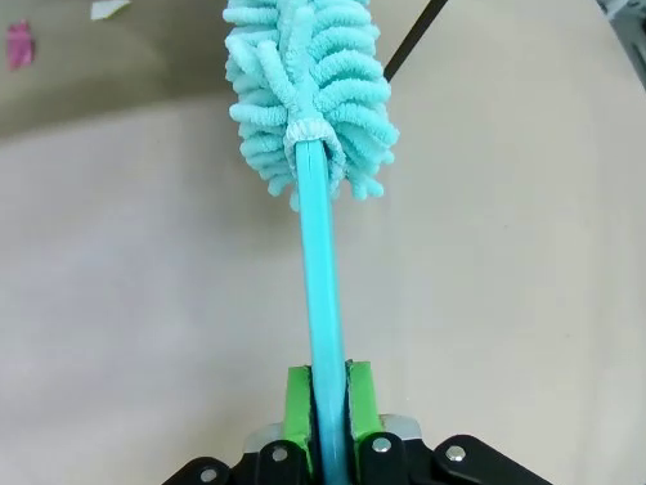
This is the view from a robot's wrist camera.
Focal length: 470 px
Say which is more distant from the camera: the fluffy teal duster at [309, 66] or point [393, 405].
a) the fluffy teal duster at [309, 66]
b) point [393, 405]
b)

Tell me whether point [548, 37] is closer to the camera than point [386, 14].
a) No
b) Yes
a)

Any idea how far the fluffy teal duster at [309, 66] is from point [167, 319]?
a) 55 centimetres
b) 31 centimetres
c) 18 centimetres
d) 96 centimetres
c)

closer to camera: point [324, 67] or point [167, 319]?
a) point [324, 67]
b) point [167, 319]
a)

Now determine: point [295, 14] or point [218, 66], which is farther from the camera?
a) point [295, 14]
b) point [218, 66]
b)

